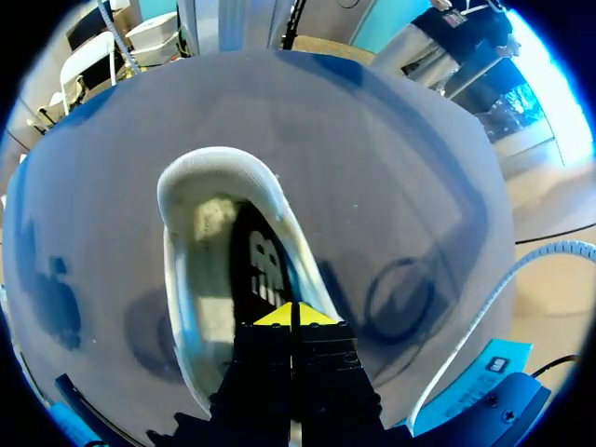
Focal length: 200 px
How far back from the lens is the point at <413, 218> (m)? A rough figure will do. Leave out the unit.
=> 0.21
From the camera, how far is the point at <385, 298> (m)? A rough figure will do. Leave out the unit.
=> 0.19
Please determine how far apart the point at <413, 218> and the point at <348, 211> are. (in m) A rough figure will do. Leave out the unit.
=> 0.09
what depth is the point at <330, 167> at
(in m) A rough figure will do. Leave out the unit.
=> 0.20
Range to the point at <348, 211> (m)? A rough figure will do. Leave out the unit.
=> 0.20
Camera distance of the point at <447, 316> (m)? A rough figure will do. Leave out the unit.
=> 0.21
Camera distance of the point at <351, 134> (m)? A rough figure will do. Leave out the unit.
=> 0.21
I'd like the distance from the camera to the point at <287, 69>. (in m) A rough figure will do. Leave out the unit.
=> 0.21
